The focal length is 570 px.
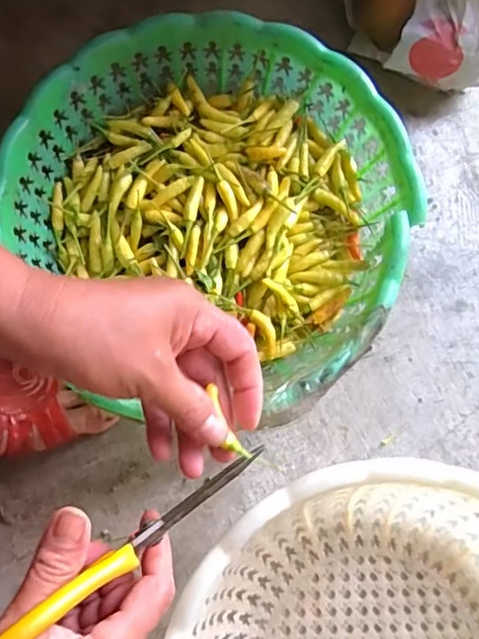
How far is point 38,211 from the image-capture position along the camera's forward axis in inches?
19.24

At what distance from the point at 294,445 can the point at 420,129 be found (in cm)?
34.7

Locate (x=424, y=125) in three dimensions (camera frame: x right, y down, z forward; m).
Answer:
(0.193, -0.203, 0.588)

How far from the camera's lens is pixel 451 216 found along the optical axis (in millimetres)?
567

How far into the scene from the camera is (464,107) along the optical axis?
23.39 inches

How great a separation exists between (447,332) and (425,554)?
0.652 ft

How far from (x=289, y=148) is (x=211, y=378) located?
0.877 feet

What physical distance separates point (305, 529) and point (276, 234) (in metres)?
0.25

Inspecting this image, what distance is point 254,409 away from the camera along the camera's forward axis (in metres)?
0.32

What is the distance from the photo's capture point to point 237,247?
488 mm

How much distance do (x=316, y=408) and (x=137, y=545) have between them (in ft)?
0.87

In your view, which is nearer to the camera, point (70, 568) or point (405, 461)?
point (70, 568)

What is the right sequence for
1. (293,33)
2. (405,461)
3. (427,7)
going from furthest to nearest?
(427,7), (293,33), (405,461)

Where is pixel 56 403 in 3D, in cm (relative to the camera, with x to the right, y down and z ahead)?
(-15.6, 7.1, 48.1)

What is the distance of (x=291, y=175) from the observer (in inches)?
19.59

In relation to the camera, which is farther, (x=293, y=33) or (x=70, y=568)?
(x=293, y=33)

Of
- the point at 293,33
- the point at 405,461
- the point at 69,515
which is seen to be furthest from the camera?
the point at 293,33

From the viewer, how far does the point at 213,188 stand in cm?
49.2

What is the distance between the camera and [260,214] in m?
0.48

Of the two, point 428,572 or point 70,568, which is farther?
point 428,572

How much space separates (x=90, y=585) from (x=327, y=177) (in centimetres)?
37.4

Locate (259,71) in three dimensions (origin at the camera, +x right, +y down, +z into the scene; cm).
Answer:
(1.8, -23.0, 51.5)

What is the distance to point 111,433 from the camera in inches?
20.33
